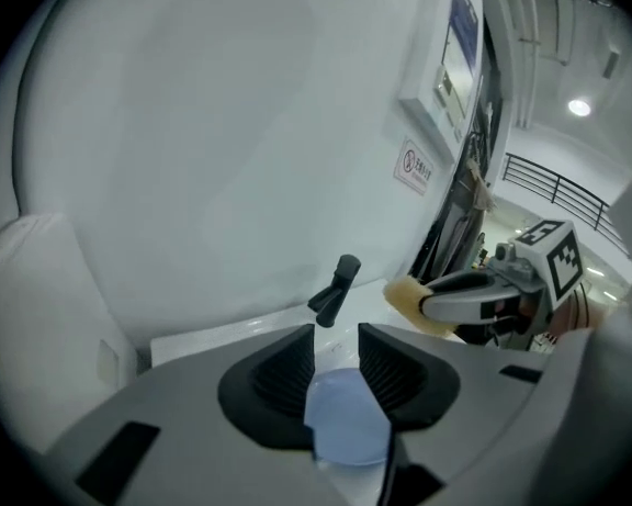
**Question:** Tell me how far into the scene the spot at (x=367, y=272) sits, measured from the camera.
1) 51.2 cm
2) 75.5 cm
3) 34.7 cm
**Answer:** 1

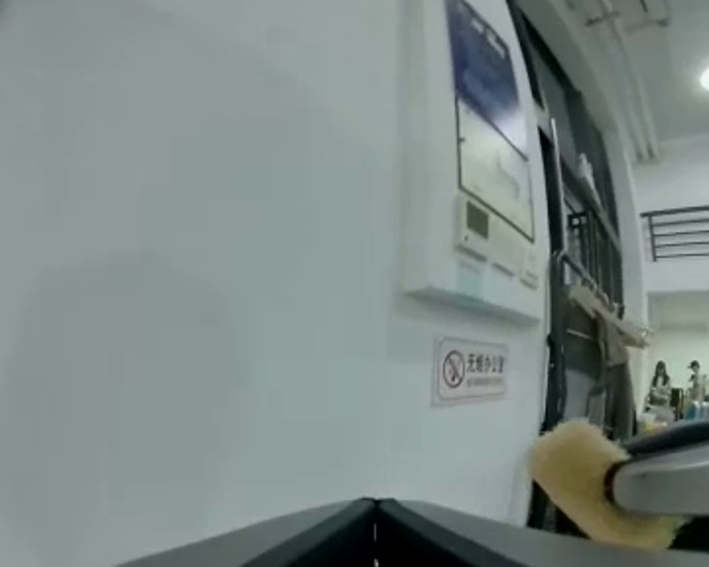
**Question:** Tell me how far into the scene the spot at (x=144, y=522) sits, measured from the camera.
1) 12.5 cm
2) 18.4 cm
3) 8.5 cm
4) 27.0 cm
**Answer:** 2

